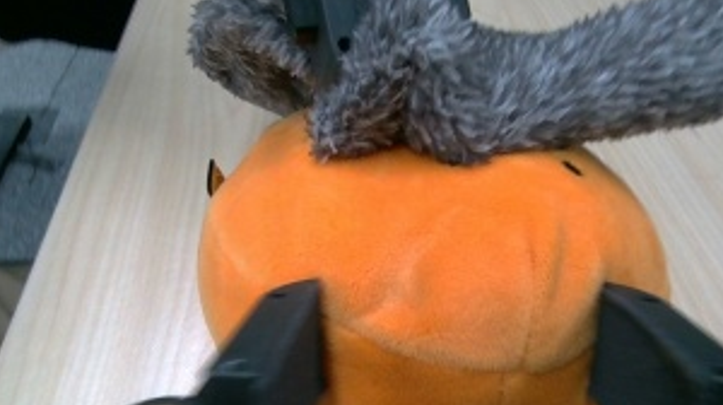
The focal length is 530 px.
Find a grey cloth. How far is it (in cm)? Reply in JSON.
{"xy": [456, 87], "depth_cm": 9.2}
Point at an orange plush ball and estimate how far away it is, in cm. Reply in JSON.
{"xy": [463, 259], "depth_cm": 8.7}
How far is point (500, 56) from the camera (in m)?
0.097
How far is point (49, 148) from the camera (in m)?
1.192
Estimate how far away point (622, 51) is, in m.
0.112
